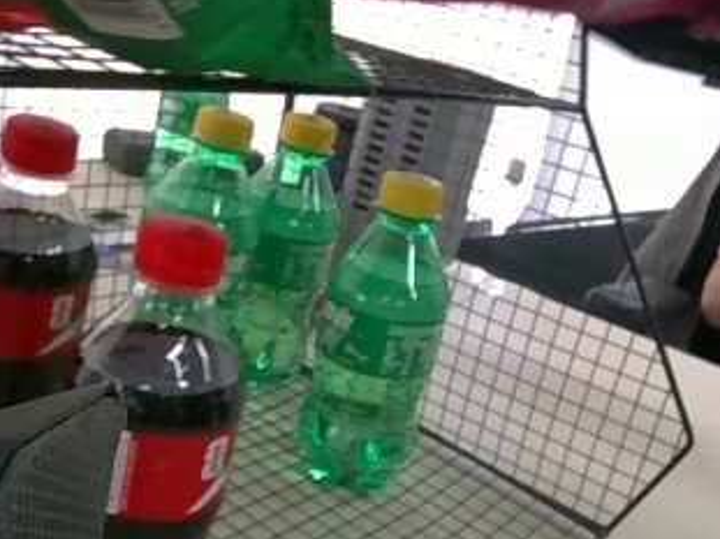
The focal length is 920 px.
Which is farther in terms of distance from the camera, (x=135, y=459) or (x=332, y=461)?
(x=332, y=461)

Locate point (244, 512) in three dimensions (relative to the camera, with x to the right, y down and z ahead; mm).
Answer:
(-53, 112, 409)

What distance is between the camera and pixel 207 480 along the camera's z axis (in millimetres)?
292

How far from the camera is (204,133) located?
17.13 inches

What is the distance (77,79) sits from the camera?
20.6 cm

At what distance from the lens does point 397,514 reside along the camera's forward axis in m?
0.44

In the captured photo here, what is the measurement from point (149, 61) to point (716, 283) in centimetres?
129.1

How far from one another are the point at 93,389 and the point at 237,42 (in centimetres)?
13.4

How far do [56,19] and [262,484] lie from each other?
297mm

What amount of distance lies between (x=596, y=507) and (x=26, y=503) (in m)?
0.46

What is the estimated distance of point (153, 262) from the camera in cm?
27.8

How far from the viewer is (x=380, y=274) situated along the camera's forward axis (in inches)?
16.34

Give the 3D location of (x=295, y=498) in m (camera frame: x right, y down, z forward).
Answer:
(-0.031, 0.111, 0.432)

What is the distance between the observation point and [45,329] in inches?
13.84

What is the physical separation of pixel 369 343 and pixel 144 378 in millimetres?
154

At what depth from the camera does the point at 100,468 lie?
0.305ft

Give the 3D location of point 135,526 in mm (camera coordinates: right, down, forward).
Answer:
(-71, 82, 283)

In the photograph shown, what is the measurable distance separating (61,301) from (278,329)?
0.17m

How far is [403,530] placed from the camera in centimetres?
42.9
